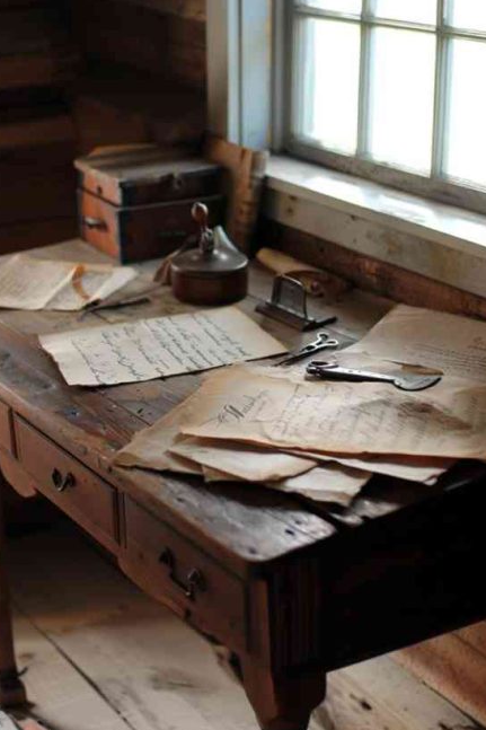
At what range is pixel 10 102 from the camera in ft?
12.4

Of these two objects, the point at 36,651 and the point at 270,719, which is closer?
the point at 270,719

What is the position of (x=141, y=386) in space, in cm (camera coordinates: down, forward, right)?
(3, 237, -16)

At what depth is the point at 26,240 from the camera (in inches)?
150

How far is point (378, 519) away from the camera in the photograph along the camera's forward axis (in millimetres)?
1912

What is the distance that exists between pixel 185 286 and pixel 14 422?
401 mm

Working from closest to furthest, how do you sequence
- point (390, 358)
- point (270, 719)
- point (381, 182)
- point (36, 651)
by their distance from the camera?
point (270, 719) < point (390, 358) < point (381, 182) < point (36, 651)

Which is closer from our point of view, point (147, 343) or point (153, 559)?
point (153, 559)

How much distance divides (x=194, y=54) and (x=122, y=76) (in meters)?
0.41

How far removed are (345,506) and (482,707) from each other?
1114mm

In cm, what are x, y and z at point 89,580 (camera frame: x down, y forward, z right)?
(53, 372, -38)

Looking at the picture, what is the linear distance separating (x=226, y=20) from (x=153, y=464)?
4.29 ft

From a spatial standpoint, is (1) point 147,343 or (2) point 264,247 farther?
(2) point 264,247

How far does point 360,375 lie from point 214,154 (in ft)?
3.20

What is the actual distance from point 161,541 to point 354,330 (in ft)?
2.13

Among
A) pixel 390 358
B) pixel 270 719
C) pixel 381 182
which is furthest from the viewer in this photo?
pixel 381 182

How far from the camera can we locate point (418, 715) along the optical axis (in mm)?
2960

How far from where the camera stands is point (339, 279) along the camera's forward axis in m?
2.84

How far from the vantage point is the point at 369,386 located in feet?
7.39

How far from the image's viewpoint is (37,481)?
2.53 metres

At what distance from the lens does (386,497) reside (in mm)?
1959

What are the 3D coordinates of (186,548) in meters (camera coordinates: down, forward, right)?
(0.25, 2.04, -0.08)

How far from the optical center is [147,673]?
329 cm
